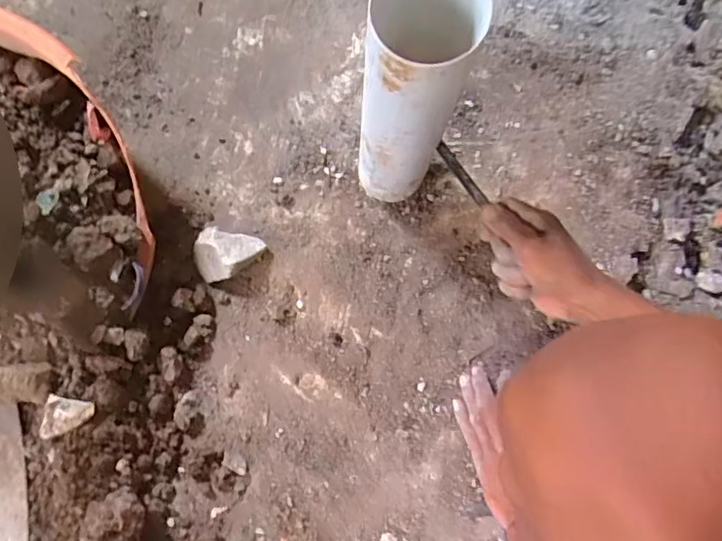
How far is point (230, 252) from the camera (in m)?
0.636
